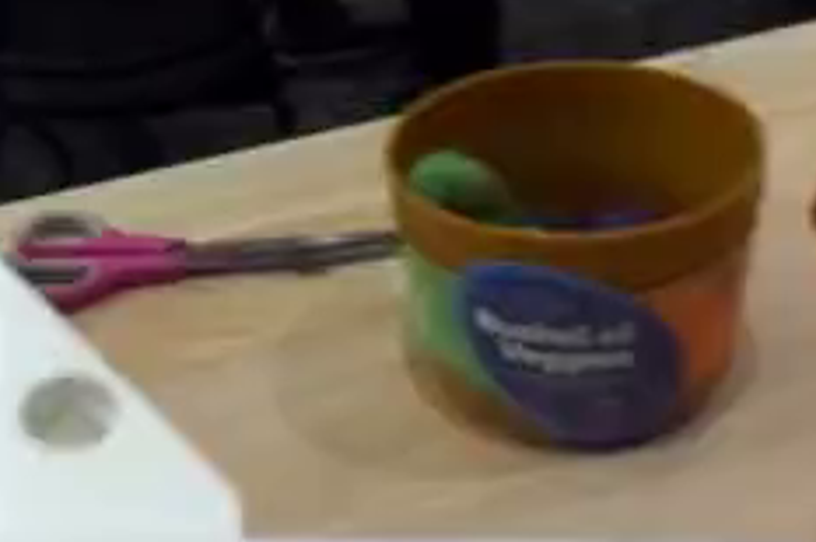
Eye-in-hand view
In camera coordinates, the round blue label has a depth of 437 mm.
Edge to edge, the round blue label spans 69 mm.
